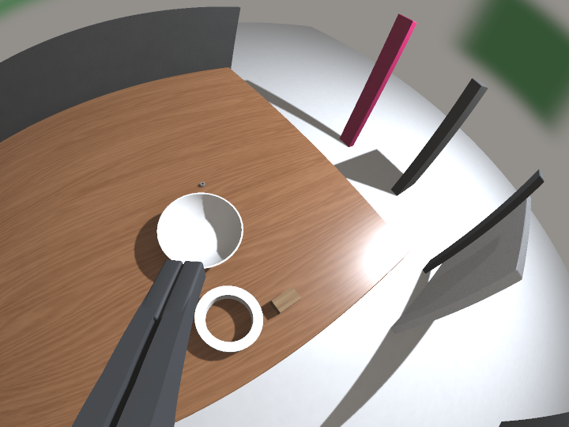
how far away is the bowl at pixel (200, 229) from the camera in this shot
Use cm. Just the number. 45.0
Guess how far the spot at pixel (151, 209) is from the lens. Use cm. Just the number. 45.0
Looking at this photo, is the spot at pixel (340, 380) or the spot at pixel (75, 341) farther from where the picture was taken? spot at pixel (340, 380)
Could you figure out which of the spot at pixel (303, 370) and the spot at pixel (265, 251) is farther away? spot at pixel (303, 370)
what depth is the block at pixel (285, 300) at
Use cm. Just the number. 39.9
How far does the bowl at pixel (200, 229) sit from the block at pixel (285, 300)? Use cm. Just the number. 20.4
How far back from the lens is the spot at pixel (104, 342)? Use cm. Just the number. 29.1
How distant is the spot at pixel (303, 370) from the spot at pixel (151, 209)? Use cm. Just the number. 98.2
